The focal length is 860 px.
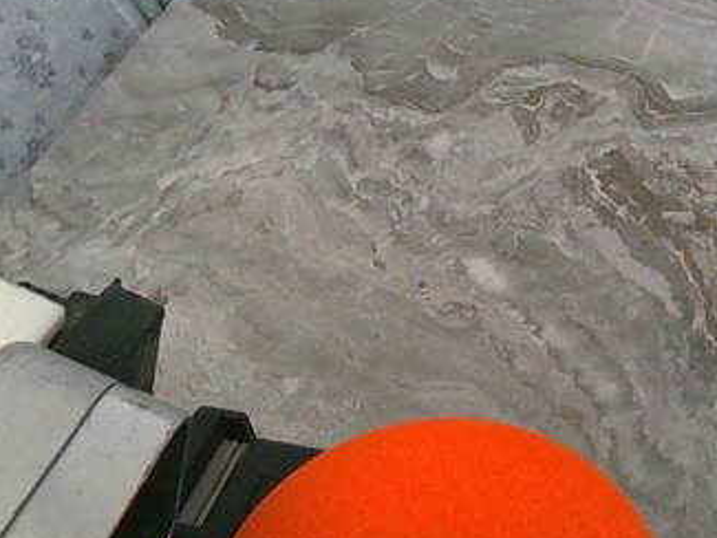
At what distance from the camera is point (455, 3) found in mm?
601

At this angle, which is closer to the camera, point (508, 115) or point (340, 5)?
point (508, 115)

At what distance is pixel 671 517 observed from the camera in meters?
0.314

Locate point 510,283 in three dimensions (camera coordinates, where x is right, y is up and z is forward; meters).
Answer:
(0.075, -0.007, 0.420)

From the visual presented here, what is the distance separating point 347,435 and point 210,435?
242 mm

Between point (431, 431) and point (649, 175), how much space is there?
368 millimetres

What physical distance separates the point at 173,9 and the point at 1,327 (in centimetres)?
73.3

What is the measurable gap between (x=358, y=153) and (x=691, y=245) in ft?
0.736

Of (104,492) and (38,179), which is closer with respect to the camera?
(104,492)

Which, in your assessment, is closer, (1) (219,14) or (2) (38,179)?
(2) (38,179)

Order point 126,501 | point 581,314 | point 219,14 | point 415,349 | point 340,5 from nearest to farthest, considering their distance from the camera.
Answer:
point 126,501, point 581,314, point 415,349, point 340,5, point 219,14

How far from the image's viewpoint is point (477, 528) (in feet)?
0.266

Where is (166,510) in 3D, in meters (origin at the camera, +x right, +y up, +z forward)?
(-0.024, -0.031, 0.110)

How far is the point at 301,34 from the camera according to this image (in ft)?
2.186

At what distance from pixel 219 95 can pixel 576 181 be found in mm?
317

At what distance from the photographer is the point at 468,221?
1.508 ft

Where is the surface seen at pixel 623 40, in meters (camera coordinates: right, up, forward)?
(0.155, 0.134, 0.499)

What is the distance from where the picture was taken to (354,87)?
58.9cm

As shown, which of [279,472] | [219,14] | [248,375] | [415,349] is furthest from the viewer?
[219,14]

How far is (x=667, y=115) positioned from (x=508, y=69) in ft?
0.383

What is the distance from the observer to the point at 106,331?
11.3 cm

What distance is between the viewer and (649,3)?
0.510 m

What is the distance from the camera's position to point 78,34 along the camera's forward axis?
31.74 inches
